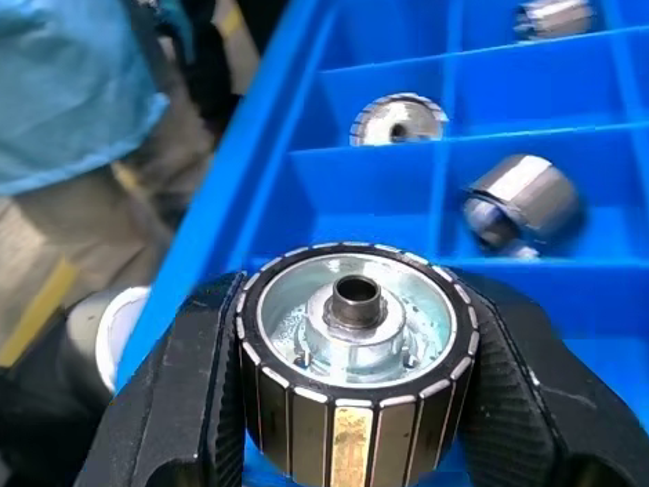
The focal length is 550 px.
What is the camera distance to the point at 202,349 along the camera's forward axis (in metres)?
0.071

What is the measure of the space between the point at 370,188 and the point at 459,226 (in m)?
0.032

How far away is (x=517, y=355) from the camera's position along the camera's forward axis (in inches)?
2.83

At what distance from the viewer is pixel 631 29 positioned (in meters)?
0.176

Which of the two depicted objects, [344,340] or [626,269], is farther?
[626,269]

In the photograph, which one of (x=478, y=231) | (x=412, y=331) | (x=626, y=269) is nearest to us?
(x=412, y=331)

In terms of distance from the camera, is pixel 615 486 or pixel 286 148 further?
pixel 286 148

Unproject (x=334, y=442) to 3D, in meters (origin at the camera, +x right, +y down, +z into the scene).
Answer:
(0.001, 0.026, 0.072)

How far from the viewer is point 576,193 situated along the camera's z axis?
157 millimetres

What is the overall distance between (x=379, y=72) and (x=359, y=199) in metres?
0.053

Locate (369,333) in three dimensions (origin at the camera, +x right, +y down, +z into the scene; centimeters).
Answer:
(0.6, 1.2, 7.7)

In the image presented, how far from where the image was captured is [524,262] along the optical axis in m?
0.140

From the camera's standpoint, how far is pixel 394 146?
0.174 meters

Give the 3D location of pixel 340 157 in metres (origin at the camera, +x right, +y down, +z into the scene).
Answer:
(0.005, -0.028, 0.181)

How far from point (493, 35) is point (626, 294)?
137 mm

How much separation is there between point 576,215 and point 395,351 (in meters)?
0.105

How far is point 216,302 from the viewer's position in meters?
0.082

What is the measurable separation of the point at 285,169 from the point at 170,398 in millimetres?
130

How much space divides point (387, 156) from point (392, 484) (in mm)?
117

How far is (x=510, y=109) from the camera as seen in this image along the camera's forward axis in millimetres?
202

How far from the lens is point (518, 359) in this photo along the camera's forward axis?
0.071m

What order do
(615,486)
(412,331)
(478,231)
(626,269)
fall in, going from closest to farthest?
(615,486), (412,331), (626,269), (478,231)
